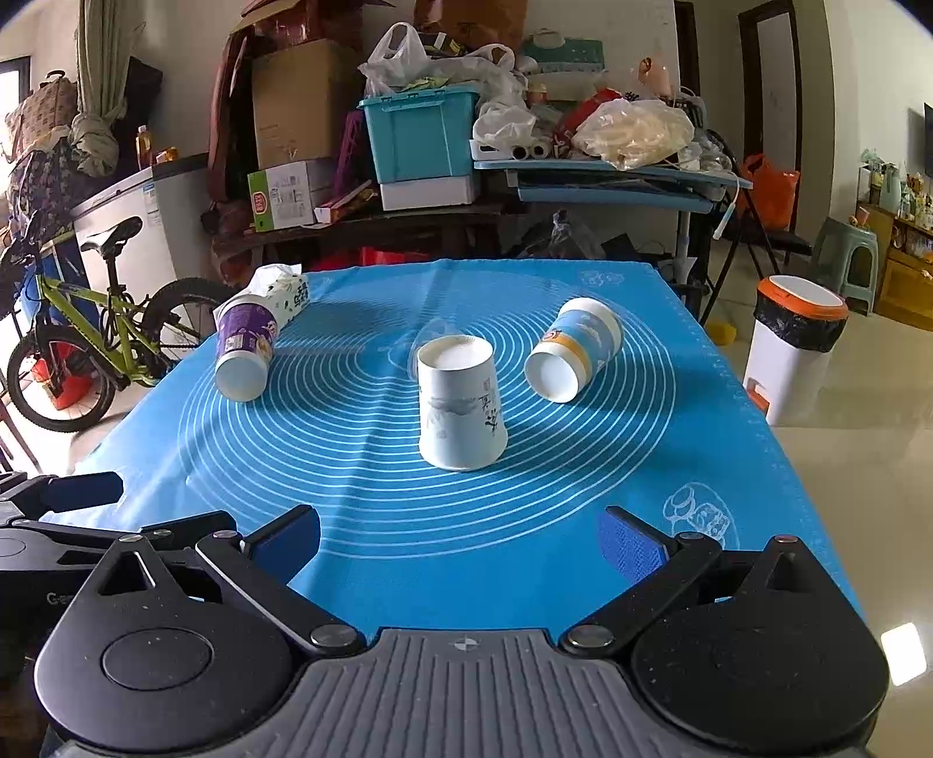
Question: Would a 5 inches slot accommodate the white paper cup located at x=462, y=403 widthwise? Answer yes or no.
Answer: Yes.

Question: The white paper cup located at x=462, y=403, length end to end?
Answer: close to 3.6 inches

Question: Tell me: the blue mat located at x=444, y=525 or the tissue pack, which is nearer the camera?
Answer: The closer one is the blue mat.

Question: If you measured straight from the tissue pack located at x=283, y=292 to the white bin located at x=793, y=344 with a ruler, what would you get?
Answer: 41.4 inches

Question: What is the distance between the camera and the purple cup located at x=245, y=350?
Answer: It's roughly 14.6 inches from the lens.

